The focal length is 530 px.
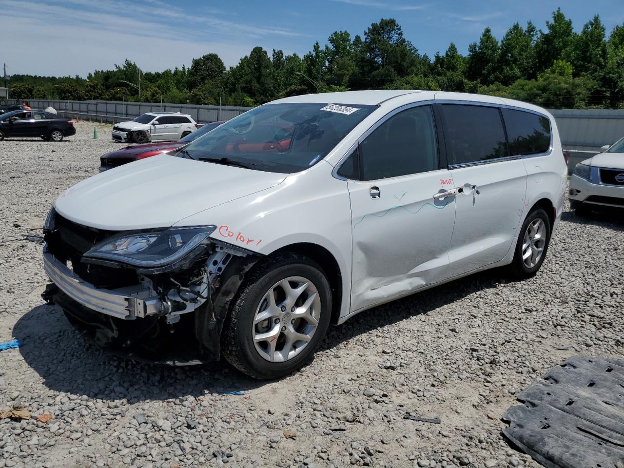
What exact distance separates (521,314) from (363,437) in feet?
8.38

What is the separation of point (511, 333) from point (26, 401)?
11.9 feet

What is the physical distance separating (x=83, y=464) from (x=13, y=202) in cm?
765

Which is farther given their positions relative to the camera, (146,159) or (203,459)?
(146,159)

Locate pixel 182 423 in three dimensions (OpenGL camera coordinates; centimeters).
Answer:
(-74, -108, -304)

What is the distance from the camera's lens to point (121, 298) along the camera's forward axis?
9.57ft

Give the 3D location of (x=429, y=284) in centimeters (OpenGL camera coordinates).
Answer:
(98, -42, -443)

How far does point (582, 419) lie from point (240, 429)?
6.65 feet

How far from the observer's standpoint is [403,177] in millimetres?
4074

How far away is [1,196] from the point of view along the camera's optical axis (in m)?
9.62

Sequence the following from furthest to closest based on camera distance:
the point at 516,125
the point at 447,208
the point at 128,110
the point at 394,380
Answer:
the point at 128,110, the point at 516,125, the point at 447,208, the point at 394,380

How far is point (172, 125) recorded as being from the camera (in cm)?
2680

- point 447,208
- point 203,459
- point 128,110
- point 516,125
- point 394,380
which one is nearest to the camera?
point 203,459

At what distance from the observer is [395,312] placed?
15.8ft

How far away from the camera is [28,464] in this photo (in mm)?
2646

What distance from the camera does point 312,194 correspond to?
3.49m

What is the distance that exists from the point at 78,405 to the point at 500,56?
84.1 metres

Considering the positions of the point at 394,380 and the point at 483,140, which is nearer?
the point at 394,380

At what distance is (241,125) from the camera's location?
467cm

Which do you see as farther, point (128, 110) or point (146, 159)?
point (128, 110)

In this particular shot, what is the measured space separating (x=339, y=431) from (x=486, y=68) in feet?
273

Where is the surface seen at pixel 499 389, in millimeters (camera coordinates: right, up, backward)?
(1260, -1045, -3580)

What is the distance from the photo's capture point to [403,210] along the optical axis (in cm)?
399
